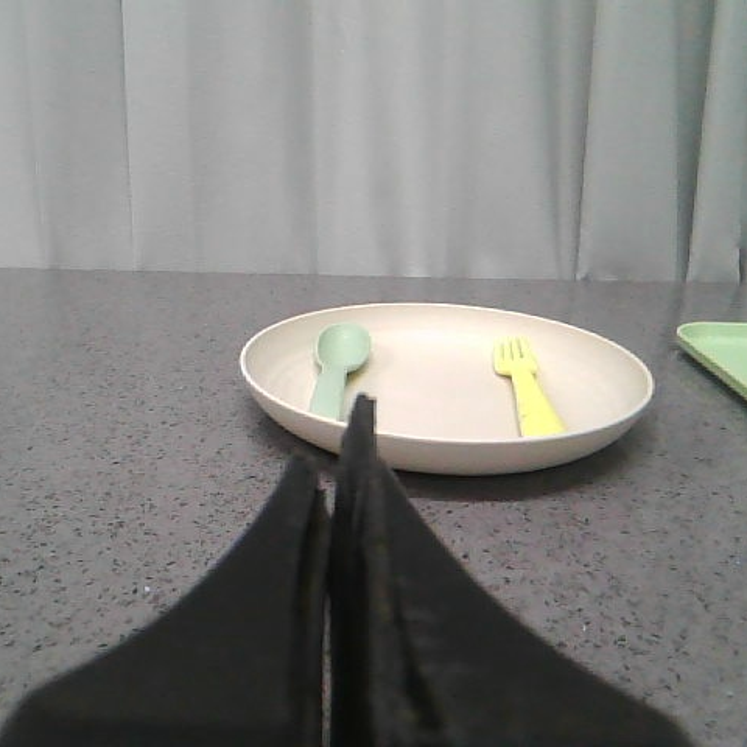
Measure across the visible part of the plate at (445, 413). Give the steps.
True span ≈ 20.8 cm
Edge pixels: (249, 389), (652, 389)
Span in pixels = 652 − 249 = 403 px
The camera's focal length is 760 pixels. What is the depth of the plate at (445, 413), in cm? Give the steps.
Depth = focal length × true span ÷ span in pixels = 760 × 20.8 ÷ 403 = 39.2 cm
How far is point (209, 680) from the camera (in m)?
0.06
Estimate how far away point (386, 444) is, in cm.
34.0
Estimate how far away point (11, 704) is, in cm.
22.5
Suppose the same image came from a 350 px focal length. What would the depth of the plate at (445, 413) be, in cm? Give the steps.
Depth = focal length × true span ÷ span in pixels = 350 × 20.8 ÷ 403 = 18.1 cm
